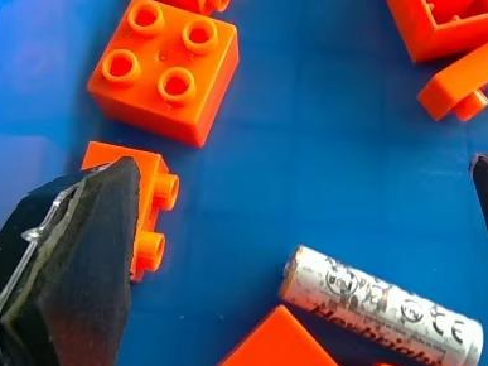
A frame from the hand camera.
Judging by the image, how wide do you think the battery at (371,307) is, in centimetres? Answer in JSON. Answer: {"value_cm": 1.3}
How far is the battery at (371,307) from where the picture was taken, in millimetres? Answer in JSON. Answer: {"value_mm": 115}
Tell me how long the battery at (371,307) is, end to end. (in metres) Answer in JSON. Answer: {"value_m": 0.047}
